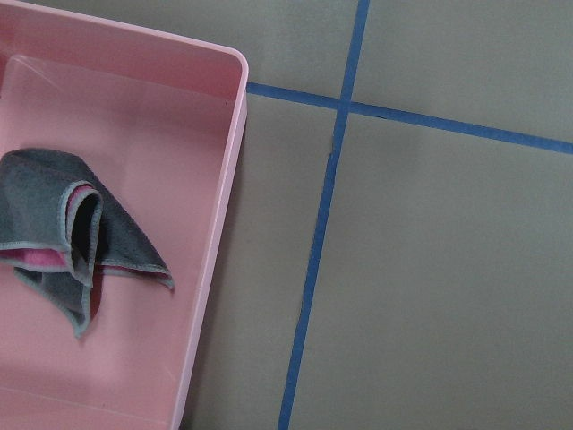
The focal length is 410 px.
Q1. Is it more than 700 millimetres from the camera to the pink bin seen at <235, 134>? Answer yes or no.
A1. No.

Q2. As seen in the photo, which lies farther from the camera: pixel <209, 417> or the grey cloth seen at <40, 193>?
A2. Pixel <209, 417>, it's more distant.

Q3. Measure how far the pink bin seen at <235, 134> and the grey cloth seen at <40, 193> are from each other.
A3. 157 millimetres or so.

Q4. At what distance from the camera does pixel <147, 317> appear?
A4. Maybe 383 millimetres.

